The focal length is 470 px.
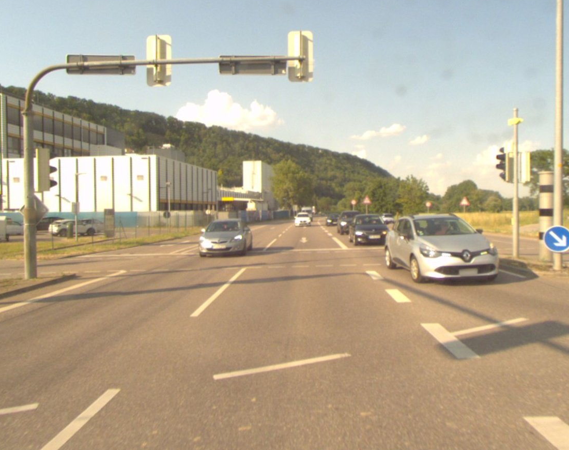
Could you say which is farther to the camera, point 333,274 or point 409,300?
point 333,274

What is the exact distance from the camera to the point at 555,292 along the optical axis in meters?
8.99

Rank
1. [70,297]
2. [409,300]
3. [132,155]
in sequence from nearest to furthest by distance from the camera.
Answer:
[409,300], [70,297], [132,155]

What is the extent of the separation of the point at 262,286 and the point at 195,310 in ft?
8.75

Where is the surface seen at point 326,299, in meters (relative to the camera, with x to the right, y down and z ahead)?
(0.82, 1.44, 9.10)

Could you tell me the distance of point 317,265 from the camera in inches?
598

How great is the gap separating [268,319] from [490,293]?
4.54 m

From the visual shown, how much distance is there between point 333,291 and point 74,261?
13.4 metres

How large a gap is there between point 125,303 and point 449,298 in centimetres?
630

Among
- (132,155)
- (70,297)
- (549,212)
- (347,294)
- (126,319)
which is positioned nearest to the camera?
(126,319)

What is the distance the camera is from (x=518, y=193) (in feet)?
42.7

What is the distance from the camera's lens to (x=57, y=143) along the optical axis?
247 feet

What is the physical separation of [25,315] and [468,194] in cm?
4205

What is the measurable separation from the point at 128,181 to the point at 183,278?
171 ft

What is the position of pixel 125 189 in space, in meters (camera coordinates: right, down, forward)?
(-20.56, -4.64, 61.69)

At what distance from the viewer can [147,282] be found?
1251 cm

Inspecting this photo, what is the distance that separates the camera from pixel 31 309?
360 inches

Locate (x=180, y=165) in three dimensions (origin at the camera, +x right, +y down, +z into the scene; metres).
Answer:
(-14.94, -8.52, 68.34)

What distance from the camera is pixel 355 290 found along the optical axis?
32.8 feet

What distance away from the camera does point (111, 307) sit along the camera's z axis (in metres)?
9.14

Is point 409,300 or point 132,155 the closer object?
point 409,300

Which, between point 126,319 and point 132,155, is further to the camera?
point 132,155

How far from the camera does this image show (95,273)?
48.6 ft
